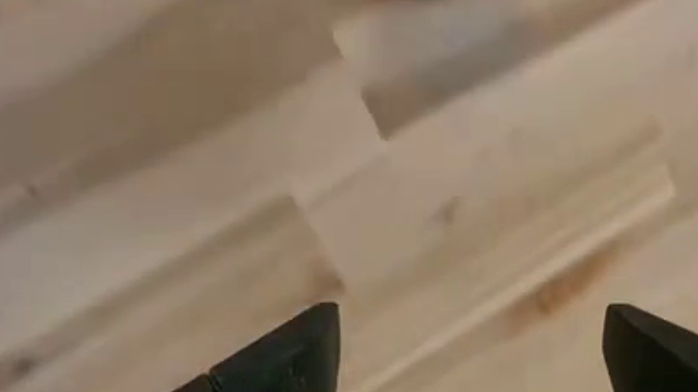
depth of the point at x=77, y=266
Use centimetres. Round it. Just the number. -> 20
camera to the point at x=661, y=327 distance pls
Use centimetres. Round it. Just the number. -> 8
Let me know the depth of the point at x=7, y=169. Use centimetres. Round it. Just the number. -> 19
